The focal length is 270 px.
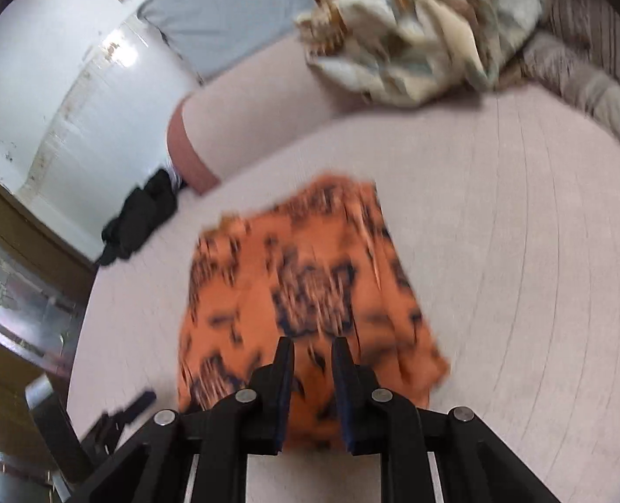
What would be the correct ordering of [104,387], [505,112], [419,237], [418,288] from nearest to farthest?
[418,288] → [419,237] → [505,112] → [104,387]

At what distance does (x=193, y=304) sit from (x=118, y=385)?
27.0 cm

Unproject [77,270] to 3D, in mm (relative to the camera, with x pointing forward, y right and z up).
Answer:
(901, -1084, -61)

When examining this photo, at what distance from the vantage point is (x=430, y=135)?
12.97 inches

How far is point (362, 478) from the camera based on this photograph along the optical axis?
140 millimetres

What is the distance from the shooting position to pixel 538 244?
17.4cm

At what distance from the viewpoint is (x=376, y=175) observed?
0.328m

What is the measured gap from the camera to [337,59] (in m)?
0.410

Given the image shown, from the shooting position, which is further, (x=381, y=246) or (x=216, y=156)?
(x=216, y=156)

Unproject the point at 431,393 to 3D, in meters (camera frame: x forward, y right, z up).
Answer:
(0.158, 0.088, -0.100)

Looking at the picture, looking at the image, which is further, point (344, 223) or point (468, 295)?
point (344, 223)

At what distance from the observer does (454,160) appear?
280mm

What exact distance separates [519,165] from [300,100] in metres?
0.435

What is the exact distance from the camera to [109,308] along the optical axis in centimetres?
52.5

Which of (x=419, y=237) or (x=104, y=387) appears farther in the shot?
(x=104, y=387)

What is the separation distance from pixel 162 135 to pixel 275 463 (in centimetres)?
96.9

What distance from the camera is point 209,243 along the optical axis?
0.321 meters

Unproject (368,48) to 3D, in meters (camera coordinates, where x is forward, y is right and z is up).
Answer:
(0.367, 0.103, 0.364)

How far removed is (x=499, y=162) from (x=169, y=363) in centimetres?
48.7

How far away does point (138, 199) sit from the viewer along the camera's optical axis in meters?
0.575

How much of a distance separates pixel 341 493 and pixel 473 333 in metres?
0.158

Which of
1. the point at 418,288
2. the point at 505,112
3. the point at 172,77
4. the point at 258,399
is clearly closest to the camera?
the point at 258,399

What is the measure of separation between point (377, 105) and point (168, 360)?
22.06 inches
